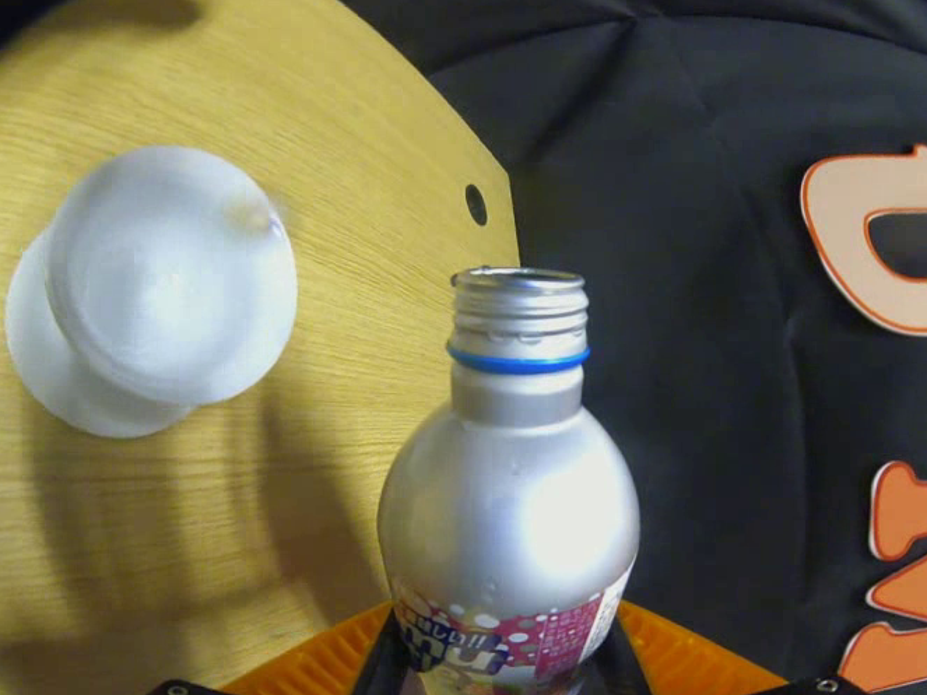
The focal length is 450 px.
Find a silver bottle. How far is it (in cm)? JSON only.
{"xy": [508, 497], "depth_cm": 8.2}
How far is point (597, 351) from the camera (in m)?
0.443
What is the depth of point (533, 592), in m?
0.080
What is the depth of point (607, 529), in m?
0.087
